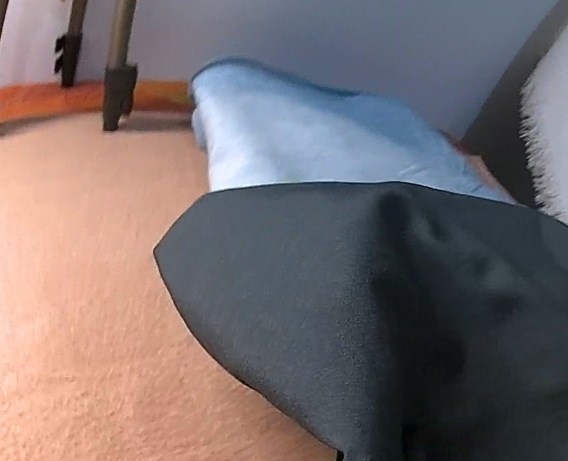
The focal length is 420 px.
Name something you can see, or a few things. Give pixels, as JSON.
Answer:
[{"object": "dark pants", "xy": [389, 307]}, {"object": "peach bed", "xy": [12, 314]}]

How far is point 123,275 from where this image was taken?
0.203m

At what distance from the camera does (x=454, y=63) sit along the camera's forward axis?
49.5 cm

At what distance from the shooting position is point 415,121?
37.6cm

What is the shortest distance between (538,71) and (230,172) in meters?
0.457

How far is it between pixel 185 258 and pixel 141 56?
30.9cm

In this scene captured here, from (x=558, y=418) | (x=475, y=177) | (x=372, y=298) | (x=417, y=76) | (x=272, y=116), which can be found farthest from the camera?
(x=417, y=76)

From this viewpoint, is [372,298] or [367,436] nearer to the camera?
[367,436]

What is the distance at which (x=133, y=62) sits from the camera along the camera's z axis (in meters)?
0.372

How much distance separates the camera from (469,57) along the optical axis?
0.492 meters

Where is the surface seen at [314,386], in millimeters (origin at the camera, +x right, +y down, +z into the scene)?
(7, 36, 95)

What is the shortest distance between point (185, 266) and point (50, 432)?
0.085 meters

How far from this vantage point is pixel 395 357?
0.099 m

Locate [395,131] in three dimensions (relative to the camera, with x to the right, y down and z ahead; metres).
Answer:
(0.091, -0.087, 0.347)

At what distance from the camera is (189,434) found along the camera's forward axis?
5.93 inches

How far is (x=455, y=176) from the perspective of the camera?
0.314 m

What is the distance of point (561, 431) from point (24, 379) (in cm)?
22.4

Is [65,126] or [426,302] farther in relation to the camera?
[65,126]
